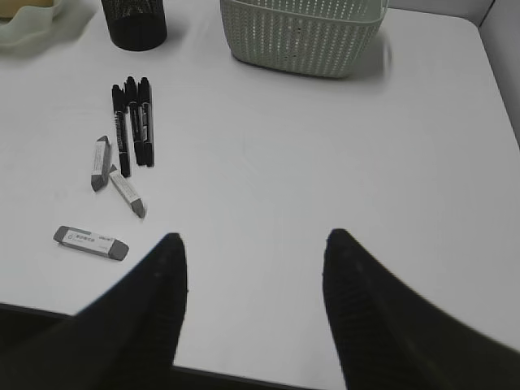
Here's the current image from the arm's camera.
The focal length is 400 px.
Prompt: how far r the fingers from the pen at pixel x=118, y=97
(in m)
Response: Close to 0.397 m.

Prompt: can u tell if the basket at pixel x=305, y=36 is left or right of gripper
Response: My answer: right.

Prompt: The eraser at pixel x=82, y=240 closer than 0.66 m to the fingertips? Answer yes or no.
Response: yes

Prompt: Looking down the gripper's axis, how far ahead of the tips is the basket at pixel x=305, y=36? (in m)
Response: Still 0.393 m.

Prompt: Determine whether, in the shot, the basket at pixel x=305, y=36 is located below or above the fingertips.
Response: In the shot, the basket at pixel x=305, y=36 is above the fingertips.

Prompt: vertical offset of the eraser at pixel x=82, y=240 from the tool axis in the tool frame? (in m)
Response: You'd move 0.120 m down.

